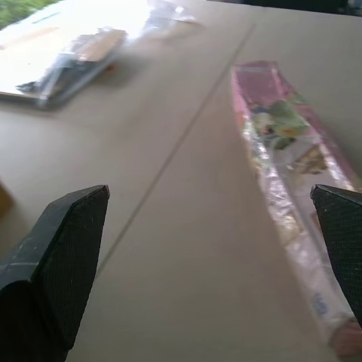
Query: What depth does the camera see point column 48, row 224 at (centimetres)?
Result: 6.8 centimetres.
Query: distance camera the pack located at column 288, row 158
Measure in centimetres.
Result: 23.3 centimetres.
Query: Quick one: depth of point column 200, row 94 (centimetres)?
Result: 40.7 centimetres.
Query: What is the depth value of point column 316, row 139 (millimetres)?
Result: 239 millimetres.
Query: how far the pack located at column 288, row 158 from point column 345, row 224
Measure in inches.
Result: 6.3 inches.
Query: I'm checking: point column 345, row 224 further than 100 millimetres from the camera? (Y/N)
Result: N.
